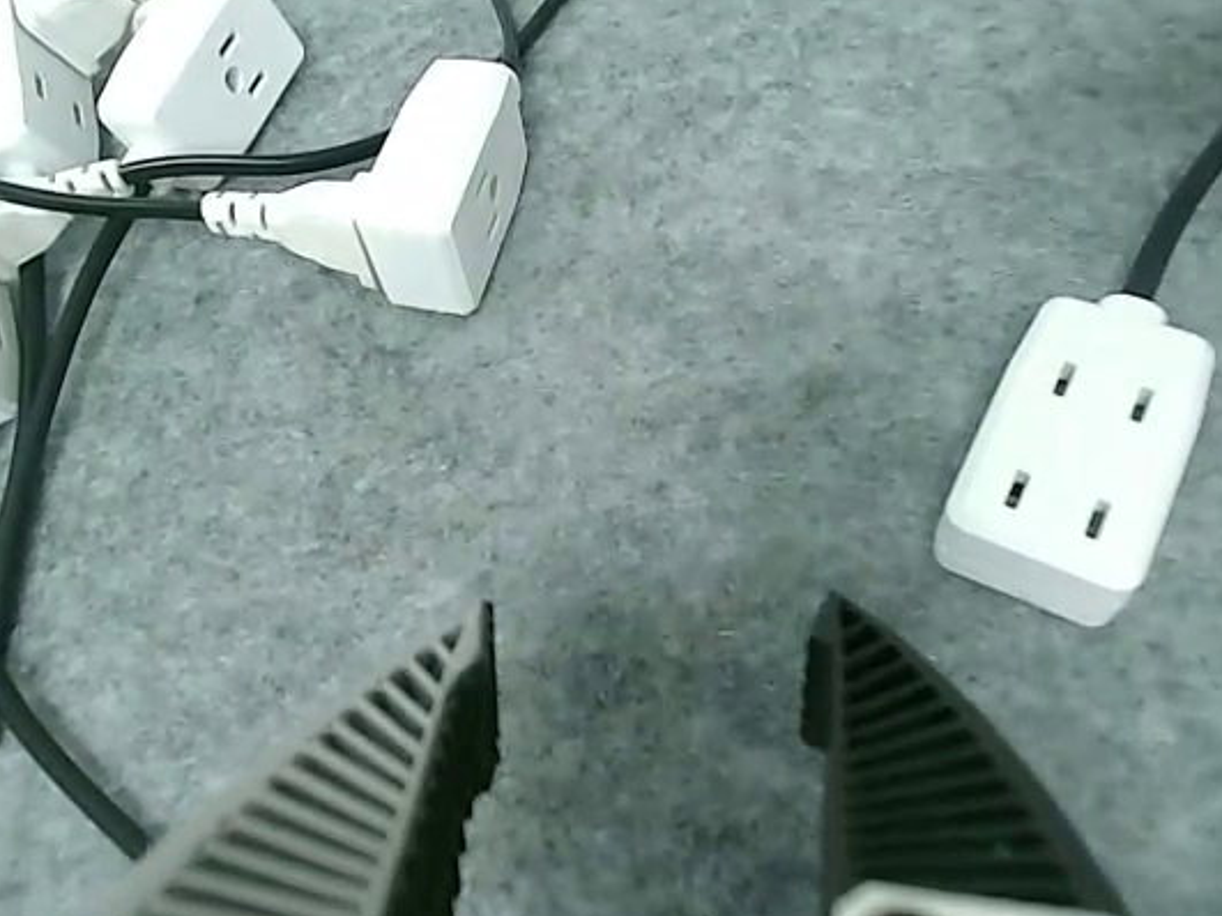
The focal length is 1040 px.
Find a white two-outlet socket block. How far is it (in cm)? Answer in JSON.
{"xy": [205, 70], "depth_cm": 24.1}
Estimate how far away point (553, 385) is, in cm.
21.0
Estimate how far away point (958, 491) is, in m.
0.165
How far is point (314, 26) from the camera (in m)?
0.277
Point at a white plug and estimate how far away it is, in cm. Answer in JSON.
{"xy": [1059, 502], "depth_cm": 15.9}
